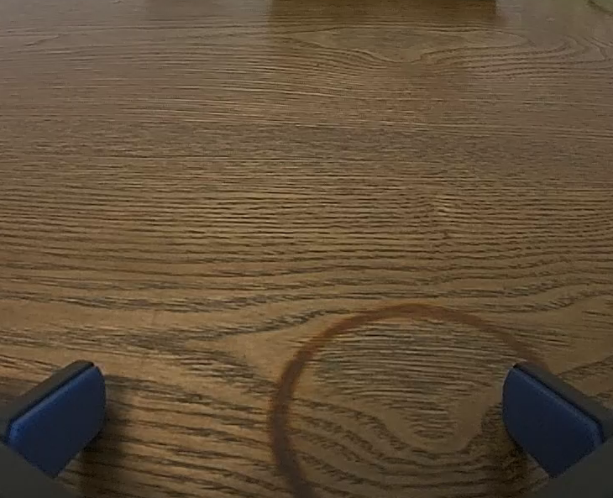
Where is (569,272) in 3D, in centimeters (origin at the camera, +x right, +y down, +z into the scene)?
(8.6, 0.8, 19.3)

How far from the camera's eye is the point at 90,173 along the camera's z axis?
0.23m

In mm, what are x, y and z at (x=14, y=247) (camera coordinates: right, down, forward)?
(-101, 0, 202)

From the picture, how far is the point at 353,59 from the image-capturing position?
0.31 metres

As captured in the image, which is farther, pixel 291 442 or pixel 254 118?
pixel 254 118

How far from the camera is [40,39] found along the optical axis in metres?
0.35

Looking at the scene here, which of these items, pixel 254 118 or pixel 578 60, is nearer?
pixel 254 118

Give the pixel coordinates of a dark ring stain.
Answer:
(391, 423)

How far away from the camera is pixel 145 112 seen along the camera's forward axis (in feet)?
0.89

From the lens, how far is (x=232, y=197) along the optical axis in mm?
223

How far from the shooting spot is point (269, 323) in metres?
0.18

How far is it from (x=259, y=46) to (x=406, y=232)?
0.17 meters

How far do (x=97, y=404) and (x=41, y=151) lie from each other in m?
0.15

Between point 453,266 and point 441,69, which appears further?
point 441,69

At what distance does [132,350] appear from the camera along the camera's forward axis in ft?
0.56

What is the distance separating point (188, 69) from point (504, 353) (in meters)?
0.22

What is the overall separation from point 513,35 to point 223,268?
25.1 cm

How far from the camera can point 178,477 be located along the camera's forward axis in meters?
0.14
